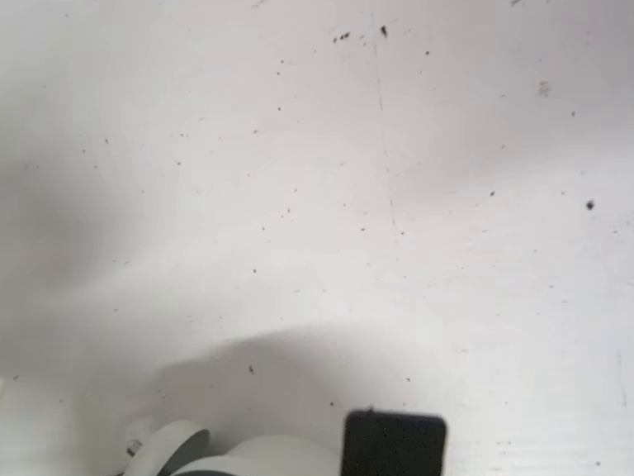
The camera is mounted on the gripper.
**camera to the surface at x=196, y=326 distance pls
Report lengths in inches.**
10.5 inches

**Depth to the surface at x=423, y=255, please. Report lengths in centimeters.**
21.5 centimeters

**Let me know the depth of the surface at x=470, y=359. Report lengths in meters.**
0.211 meters

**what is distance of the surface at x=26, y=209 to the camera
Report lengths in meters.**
0.311 meters

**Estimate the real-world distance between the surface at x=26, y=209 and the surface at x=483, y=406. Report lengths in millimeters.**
259 millimeters

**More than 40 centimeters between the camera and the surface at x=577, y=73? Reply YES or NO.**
NO

